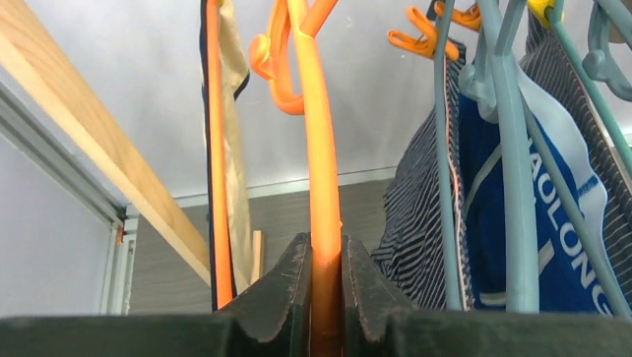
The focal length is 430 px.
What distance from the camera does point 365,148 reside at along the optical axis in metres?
0.683

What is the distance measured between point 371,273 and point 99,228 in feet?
2.302

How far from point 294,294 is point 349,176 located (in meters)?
0.639

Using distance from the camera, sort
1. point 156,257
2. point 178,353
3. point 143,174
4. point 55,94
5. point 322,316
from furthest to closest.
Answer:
point 156,257 > point 143,174 > point 55,94 > point 322,316 > point 178,353

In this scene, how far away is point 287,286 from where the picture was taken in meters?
0.095

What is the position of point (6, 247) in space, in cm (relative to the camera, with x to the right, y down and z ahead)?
(-36.0, 8.0, 49.9)

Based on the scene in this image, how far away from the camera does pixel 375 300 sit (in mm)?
86

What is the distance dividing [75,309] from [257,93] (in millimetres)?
401

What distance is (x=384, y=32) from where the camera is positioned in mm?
504

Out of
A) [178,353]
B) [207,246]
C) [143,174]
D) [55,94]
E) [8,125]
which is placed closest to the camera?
[178,353]

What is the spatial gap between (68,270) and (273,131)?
35.1cm

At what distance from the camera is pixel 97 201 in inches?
27.12

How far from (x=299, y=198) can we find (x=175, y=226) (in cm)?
39.1

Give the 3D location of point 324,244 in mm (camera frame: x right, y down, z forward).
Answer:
(2, 19, 122)

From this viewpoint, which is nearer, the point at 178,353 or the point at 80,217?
the point at 178,353

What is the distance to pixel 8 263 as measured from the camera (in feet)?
1.630

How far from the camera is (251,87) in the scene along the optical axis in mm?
553

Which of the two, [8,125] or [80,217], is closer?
[8,125]

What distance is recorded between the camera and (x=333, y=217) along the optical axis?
0.127 m

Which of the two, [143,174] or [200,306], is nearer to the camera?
[143,174]

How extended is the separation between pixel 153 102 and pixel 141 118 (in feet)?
0.120

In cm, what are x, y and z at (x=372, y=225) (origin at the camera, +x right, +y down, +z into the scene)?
(9.0, 7.5, 67.2)

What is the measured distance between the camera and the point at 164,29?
469 millimetres
